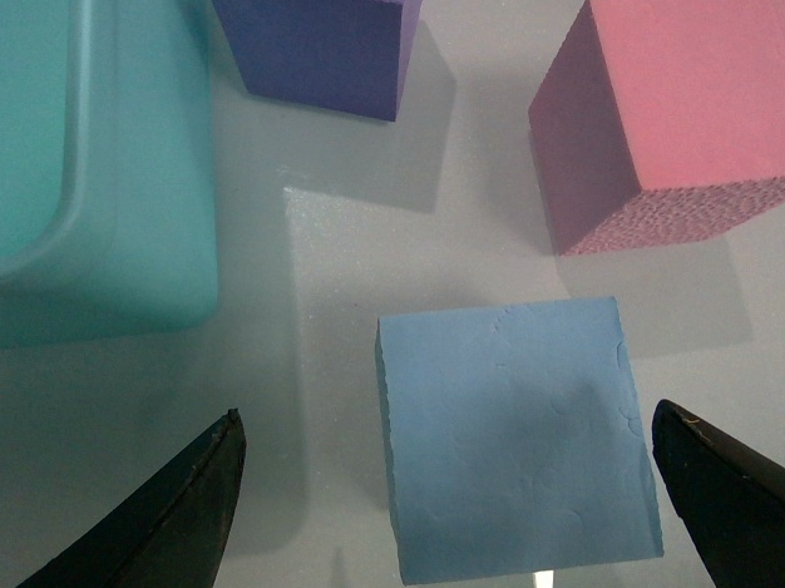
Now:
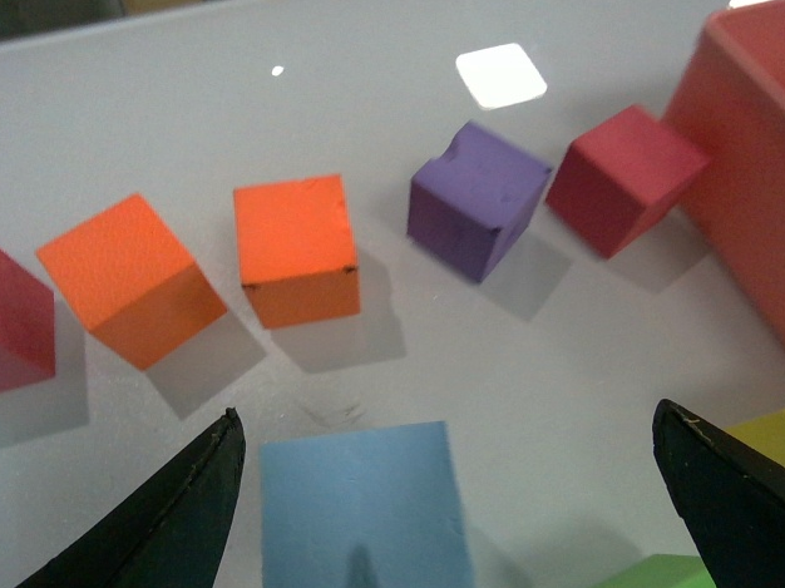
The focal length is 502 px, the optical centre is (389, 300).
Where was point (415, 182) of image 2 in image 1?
out of view
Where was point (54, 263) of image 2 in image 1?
out of view
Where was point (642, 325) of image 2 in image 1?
out of view
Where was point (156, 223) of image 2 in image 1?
out of view
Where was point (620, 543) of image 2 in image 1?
out of view
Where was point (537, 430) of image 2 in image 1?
out of view
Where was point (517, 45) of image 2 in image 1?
out of view
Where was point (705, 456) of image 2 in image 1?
on the gripper
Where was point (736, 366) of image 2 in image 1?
out of view
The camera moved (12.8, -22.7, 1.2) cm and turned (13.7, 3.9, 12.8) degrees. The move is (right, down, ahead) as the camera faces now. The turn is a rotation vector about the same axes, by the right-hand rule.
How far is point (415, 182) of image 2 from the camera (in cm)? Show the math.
In image 1: out of view, so can't triangulate
Depth ≈ 27.6 cm
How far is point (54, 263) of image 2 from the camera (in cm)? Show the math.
In image 1: out of view, so can't triangulate
Depth ≈ 24.0 cm
